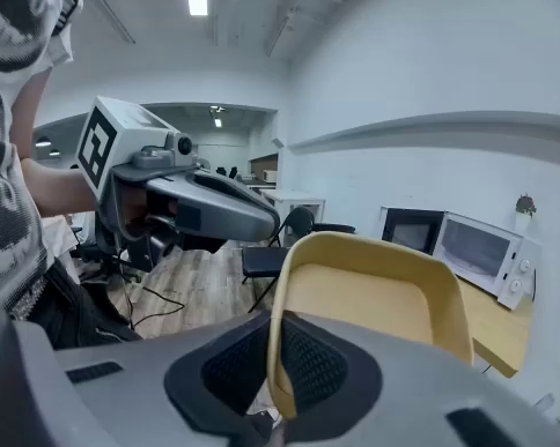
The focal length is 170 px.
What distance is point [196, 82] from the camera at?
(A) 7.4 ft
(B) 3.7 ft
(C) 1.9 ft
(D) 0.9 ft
(A) 7.4 ft
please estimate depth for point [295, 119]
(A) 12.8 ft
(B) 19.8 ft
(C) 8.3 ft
(C) 8.3 ft
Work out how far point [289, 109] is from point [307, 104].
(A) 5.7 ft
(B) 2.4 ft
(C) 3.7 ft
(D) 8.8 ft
(B) 2.4 ft
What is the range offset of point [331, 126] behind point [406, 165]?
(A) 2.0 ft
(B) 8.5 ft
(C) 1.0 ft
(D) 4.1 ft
(A) 2.0 ft
